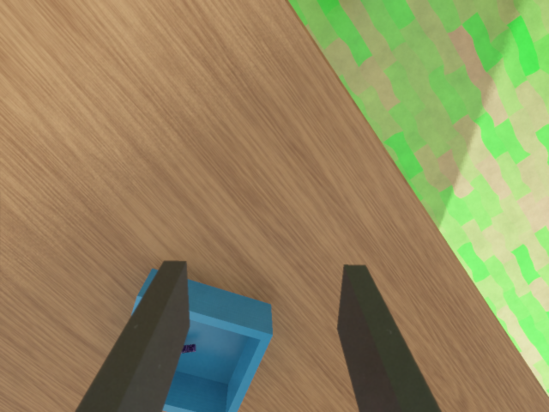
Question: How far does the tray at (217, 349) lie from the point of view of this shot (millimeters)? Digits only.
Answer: 289

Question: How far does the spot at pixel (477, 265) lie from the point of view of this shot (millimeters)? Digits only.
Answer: 1121

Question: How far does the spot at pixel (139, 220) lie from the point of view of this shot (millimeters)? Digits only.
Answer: 252

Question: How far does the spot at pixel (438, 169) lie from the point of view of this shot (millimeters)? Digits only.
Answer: 1010

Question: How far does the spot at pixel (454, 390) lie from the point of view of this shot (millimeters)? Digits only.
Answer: 319

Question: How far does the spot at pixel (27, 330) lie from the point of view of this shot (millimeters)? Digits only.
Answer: 279

